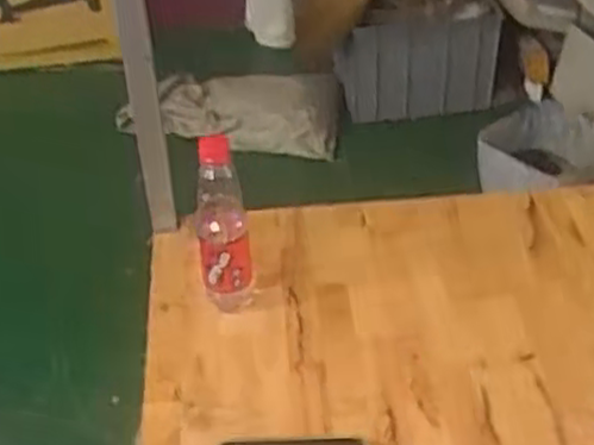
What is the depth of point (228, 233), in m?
0.912
